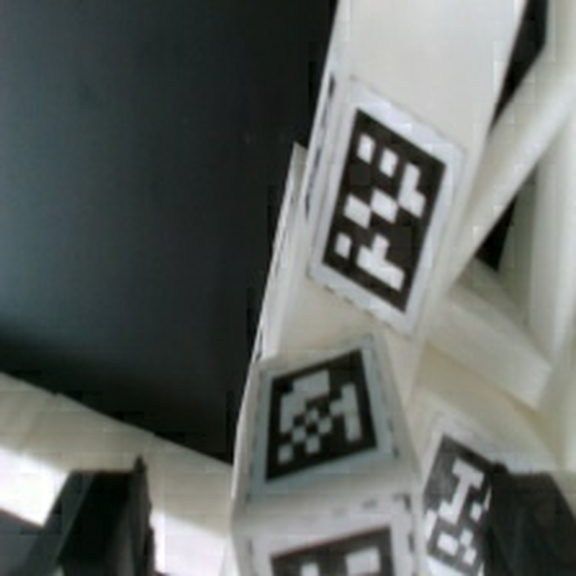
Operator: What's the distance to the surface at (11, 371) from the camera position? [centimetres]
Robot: 20.7 cm
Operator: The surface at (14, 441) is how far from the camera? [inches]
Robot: 7.4 in
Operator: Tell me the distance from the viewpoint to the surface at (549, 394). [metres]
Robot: 0.104 m
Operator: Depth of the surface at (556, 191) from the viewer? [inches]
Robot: 3.8 in
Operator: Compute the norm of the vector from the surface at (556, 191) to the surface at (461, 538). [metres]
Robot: 0.053 m
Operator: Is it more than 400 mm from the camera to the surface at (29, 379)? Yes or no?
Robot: no
